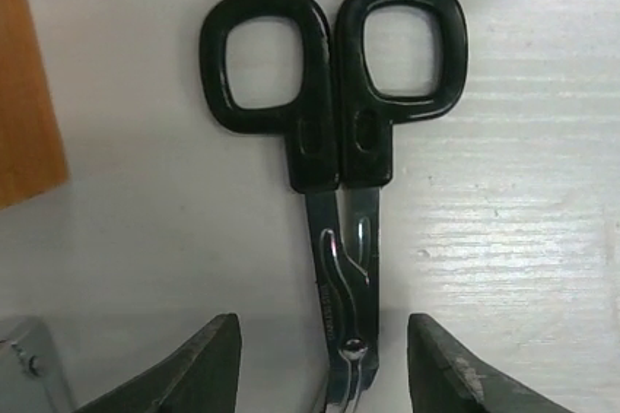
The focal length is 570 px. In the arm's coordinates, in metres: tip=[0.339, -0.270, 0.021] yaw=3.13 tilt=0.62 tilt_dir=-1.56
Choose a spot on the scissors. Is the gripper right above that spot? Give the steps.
Scissors: at (336, 127)
Where the gripper would land: (321, 323)
Offset right in the image ~ 0.003 m
Offset up in the image ~ 0.050 m
Image right, in the arm's axes = (cos(yaw), sin(yaw)) = (cos(3.13), sin(3.13)) = (-1.000, 0.012)
Image up, in the arm's axes = (-sin(yaw), cos(yaw)) = (-0.012, -1.000)
Move = offset right * image right + offset up * image up = 0.003 * (-1.000, 0.012) + 0.050 * (-0.012, -1.000) = (-0.004, -0.050) m
New position = tip + move = (0.339, -0.270) + (-0.004, -0.050) = (0.335, -0.320) m
Length of the move = sqrt((-0.004)**2 + (-0.050)**2) = 0.050 m
Lined up (within 0.02 m)? 0.050 >= 0.02, so no
